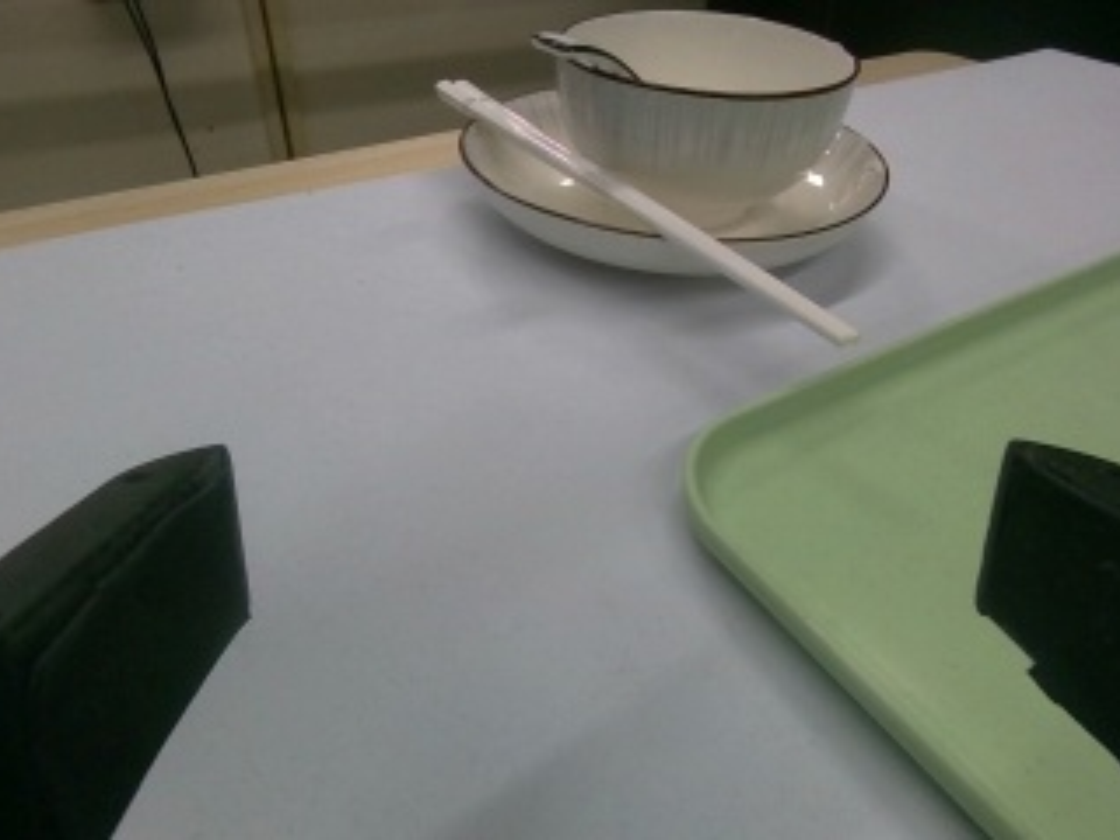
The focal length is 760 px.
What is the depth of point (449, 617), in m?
0.18
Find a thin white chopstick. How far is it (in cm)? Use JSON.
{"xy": [652, 211], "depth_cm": 26.6}
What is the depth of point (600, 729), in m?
0.16
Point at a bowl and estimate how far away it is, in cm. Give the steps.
Pixel: (712, 131)
Edges: (558, 61), (823, 150)
Span in pixels = √((823 - 558)² + (150 - 61)²) = 280 px
Physical span ≈ 10.2 cm
Depth = focal length × physical span / span in pixels = 760 × 10.2 / 280 = 27.7 cm
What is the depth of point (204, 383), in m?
0.24
